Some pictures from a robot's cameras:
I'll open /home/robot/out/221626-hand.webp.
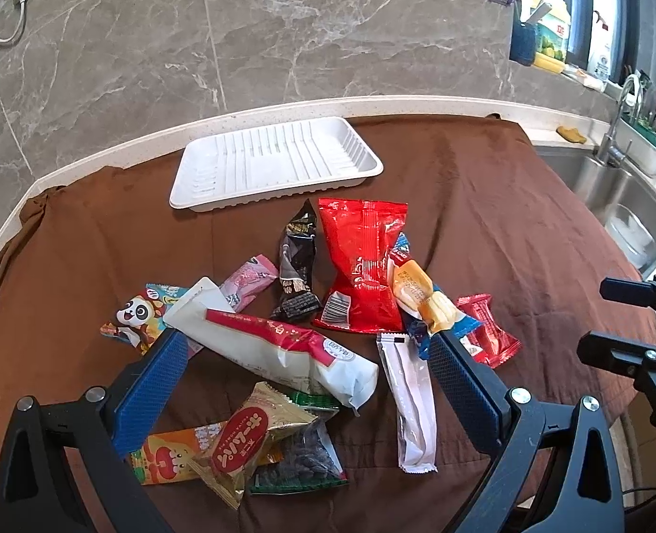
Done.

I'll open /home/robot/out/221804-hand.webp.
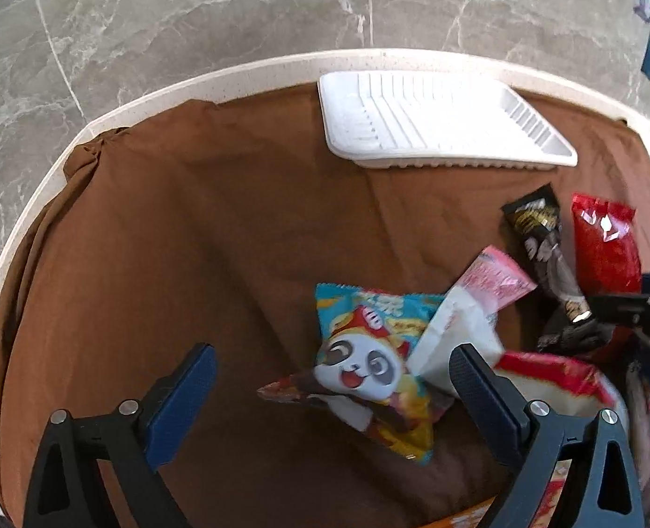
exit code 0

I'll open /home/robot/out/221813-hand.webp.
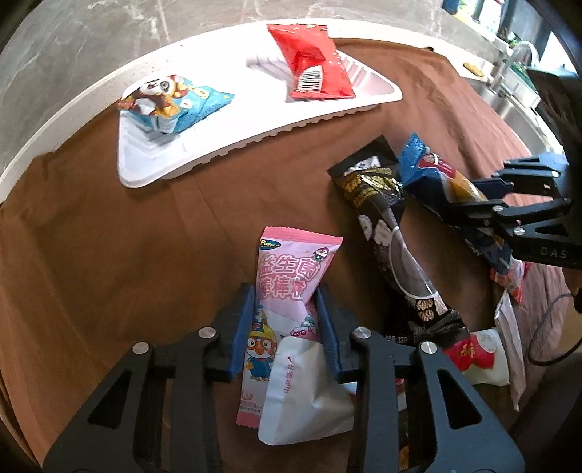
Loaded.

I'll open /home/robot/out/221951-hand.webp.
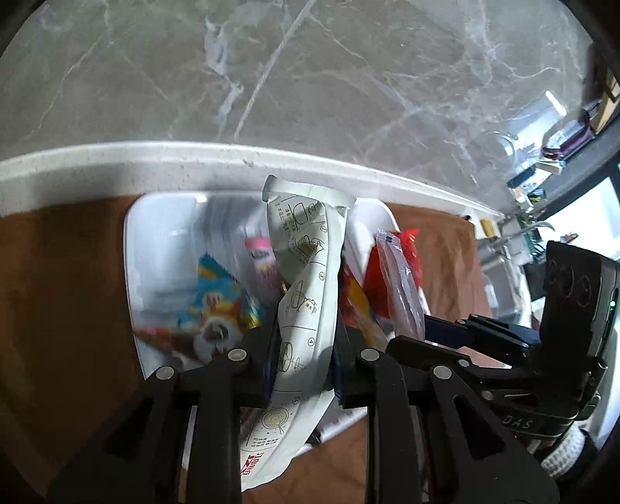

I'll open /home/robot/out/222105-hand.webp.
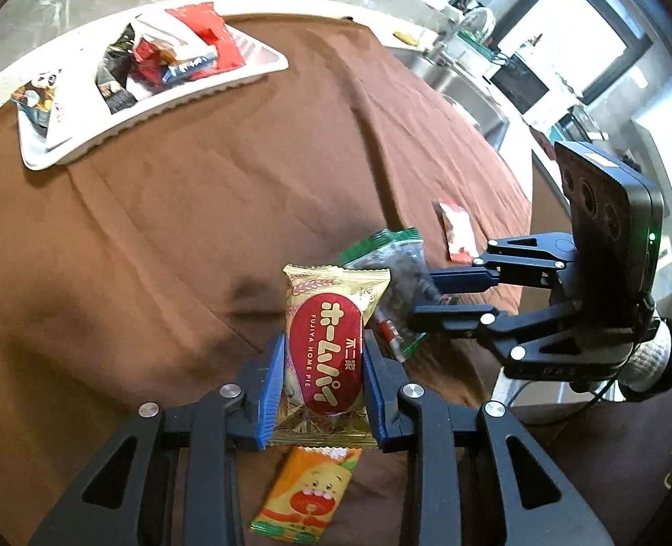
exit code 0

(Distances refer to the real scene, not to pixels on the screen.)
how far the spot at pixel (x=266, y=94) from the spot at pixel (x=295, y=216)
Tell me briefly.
Best guess: 16.2 cm.

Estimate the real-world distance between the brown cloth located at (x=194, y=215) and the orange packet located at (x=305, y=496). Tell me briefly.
My estimate is 19.5 cm.

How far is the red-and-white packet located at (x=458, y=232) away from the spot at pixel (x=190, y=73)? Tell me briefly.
Best guess: 33.9 cm.

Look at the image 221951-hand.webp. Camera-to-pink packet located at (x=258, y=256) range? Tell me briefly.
Roughly 20.6 cm from the viewpoint.

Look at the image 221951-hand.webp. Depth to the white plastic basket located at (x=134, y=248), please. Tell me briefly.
About 15.1 cm from the camera.

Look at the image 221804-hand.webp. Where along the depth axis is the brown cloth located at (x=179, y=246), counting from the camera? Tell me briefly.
22.6 cm, roughly.

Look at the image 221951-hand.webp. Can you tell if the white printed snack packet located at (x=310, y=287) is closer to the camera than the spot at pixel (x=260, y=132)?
Yes.

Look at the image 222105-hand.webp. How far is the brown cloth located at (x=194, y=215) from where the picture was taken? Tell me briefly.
That's 17.0 cm.

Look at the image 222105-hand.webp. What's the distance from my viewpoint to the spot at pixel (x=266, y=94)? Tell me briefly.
Around 24.7 cm.

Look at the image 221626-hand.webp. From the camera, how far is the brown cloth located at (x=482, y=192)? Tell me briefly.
Depth: 39.6 cm.

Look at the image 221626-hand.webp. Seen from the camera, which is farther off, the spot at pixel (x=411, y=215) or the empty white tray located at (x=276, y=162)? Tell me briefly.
The empty white tray located at (x=276, y=162) lies farther out.

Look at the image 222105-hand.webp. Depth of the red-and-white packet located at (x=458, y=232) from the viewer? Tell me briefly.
It's 28.9 cm away.

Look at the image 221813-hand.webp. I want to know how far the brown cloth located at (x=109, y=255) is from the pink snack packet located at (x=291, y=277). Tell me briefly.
It's about 15.1 cm.

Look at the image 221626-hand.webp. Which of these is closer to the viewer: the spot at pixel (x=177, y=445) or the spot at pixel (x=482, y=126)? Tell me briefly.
The spot at pixel (x=177, y=445), it seems.

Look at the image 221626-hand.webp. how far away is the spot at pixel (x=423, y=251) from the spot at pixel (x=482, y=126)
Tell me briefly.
Just about 46.8 cm.

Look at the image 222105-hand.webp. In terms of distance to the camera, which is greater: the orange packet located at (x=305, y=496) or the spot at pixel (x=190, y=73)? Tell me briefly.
It's the spot at pixel (x=190, y=73).

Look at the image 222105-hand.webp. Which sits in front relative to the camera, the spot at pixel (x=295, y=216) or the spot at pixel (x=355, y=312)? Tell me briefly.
The spot at pixel (x=355, y=312) is nearer the lens.

